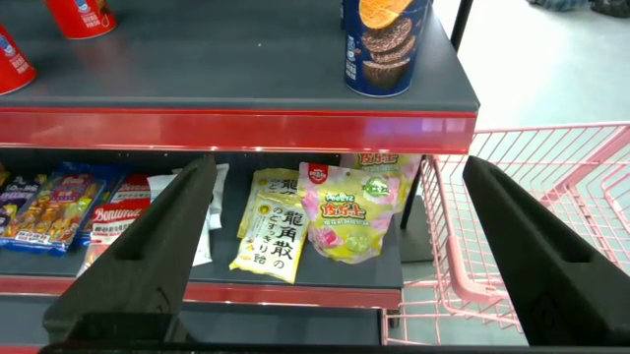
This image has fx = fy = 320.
Operator: Estimate how far from the lens point column 585, row 55 is. No need to be exact.
Robot: 225 centimetres, roughly.
Operator: Point column 484, row 64 is it farther from camera than point column 81, row 32? (Y/N)
Robot: Y
Operator: Pick the nearer of point column 347, row 230 and point column 431, row 30.
Robot: Point column 431, row 30 is nearer.
Operator: i need the depth for point column 422, row 56
No need to be exact.
Robot: Approximately 34 centimetres.
Operator: Using depth, how far is point column 81, row 32 from point column 585, row 55? No need to be exact.
Robot: Estimated: 296 centimetres.
Operator: How far is point column 251, row 286 from me, looking through this camera? No need to be exact.
Robot: About 61 centimetres.
Operator: Let me check the distance from point column 431, row 30 to point column 347, row 230. No need to be exact.
Robot: ~34 centimetres
